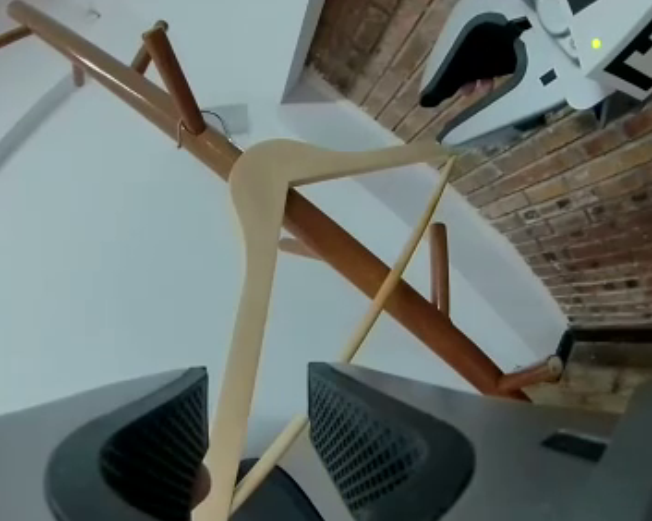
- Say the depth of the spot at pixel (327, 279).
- Looks like 79.0 centimeters.
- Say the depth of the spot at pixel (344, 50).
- Looks like 62.5 centimeters.
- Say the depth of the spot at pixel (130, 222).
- Looks like 64.9 centimeters.
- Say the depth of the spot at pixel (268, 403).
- Looks like 71.2 centimeters.
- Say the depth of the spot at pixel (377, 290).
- Looks like 24.8 centimeters.
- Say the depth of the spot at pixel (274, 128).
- Looks like 75.1 centimeters.
